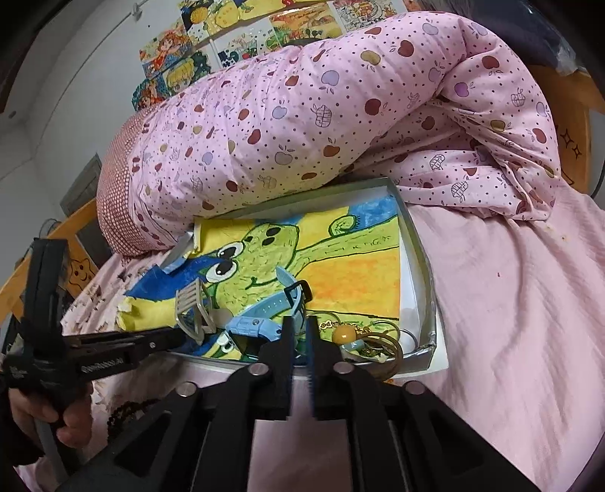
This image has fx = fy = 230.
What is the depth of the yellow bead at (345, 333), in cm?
15.6
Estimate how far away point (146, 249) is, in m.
0.446
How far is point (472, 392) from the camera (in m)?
0.091
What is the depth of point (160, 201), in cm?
31.1
